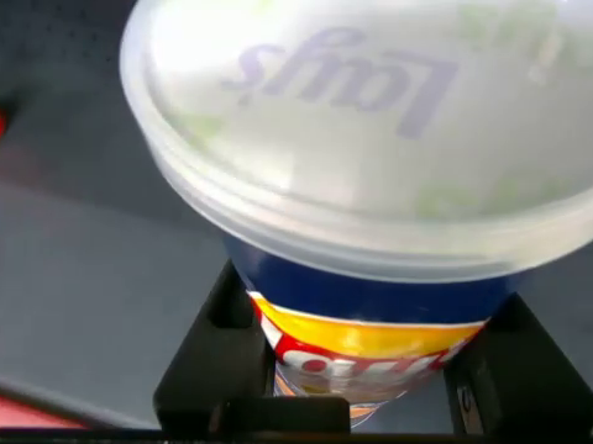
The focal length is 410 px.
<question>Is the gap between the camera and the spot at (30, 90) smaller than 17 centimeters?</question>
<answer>Nope.</answer>
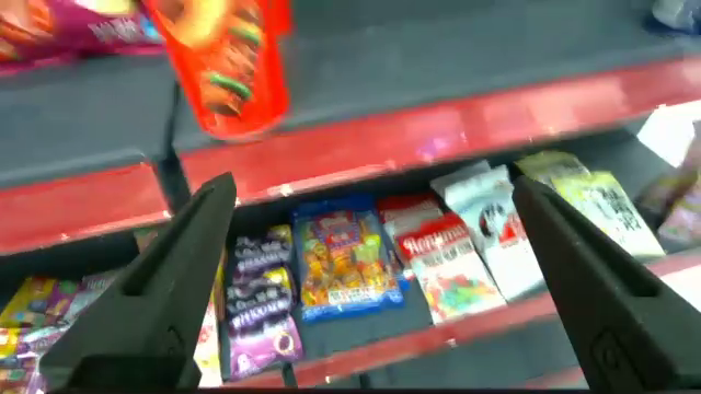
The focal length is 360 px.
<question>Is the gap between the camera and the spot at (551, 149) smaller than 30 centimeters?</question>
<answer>Nope.</answer>
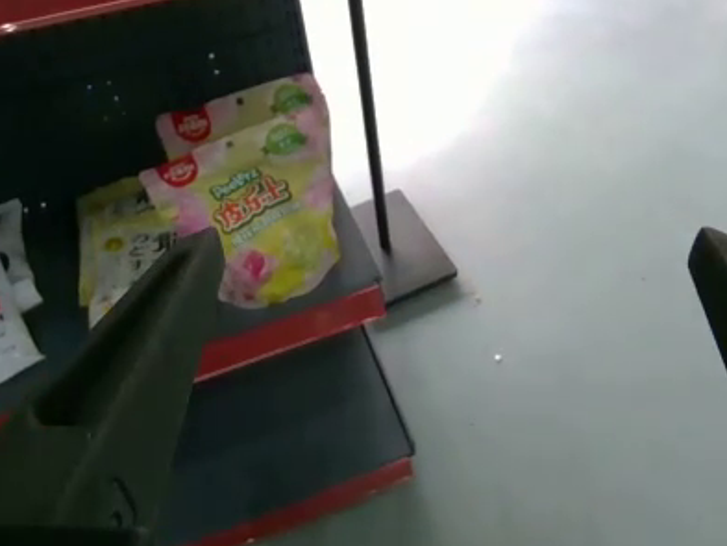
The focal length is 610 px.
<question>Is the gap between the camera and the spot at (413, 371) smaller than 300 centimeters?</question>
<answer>Yep.</answer>
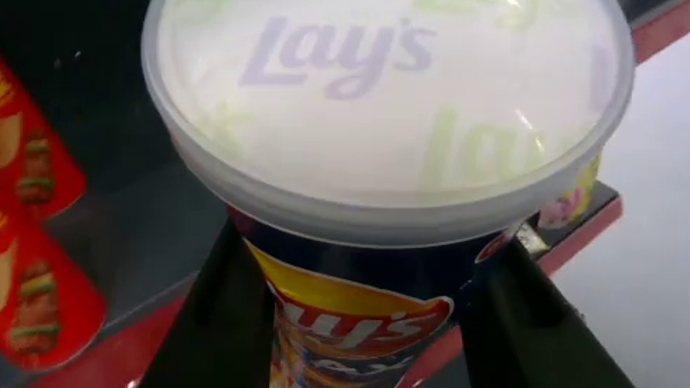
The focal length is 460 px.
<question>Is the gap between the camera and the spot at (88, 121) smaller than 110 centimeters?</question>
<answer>Yep.</answer>
